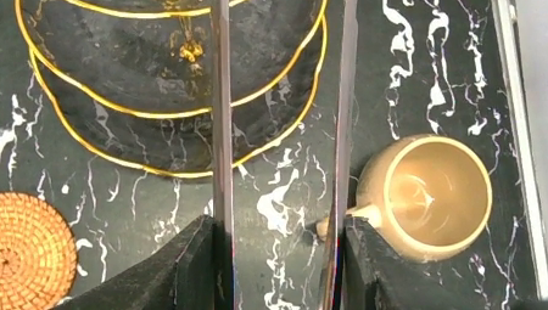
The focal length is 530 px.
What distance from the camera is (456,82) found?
49.7cm

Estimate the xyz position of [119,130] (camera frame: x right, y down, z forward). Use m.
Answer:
(-0.130, -0.021, 0.459)

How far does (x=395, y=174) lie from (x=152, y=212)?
21.0cm

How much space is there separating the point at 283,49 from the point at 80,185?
0.213 meters

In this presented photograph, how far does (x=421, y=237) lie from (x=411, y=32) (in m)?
0.199

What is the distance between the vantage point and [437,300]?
8.2 cm

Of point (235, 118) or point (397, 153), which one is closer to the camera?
point (397, 153)

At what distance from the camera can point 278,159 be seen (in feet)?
1.532

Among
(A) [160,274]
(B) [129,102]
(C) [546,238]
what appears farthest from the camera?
(C) [546,238]

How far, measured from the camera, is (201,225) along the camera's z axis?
134 millimetres

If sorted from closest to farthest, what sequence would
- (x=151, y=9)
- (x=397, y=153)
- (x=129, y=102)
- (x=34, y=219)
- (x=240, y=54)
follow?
(x=151, y=9) < (x=129, y=102) < (x=240, y=54) < (x=397, y=153) < (x=34, y=219)

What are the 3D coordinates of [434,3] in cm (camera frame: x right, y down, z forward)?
(15.7, -14.9, 50.9)

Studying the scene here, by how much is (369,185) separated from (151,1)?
23.2 cm

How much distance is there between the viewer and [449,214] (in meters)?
0.430

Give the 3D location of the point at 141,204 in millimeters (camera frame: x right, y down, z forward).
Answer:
(-110, 42, 449)

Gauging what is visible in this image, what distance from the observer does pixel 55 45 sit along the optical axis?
0.322 metres

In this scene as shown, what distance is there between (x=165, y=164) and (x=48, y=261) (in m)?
0.120

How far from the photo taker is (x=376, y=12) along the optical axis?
502 millimetres

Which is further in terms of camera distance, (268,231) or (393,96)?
(393,96)

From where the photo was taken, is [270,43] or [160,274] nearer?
[160,274]

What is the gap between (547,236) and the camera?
48.6 cm

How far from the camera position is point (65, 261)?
43.0cm

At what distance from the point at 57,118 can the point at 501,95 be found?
405mm
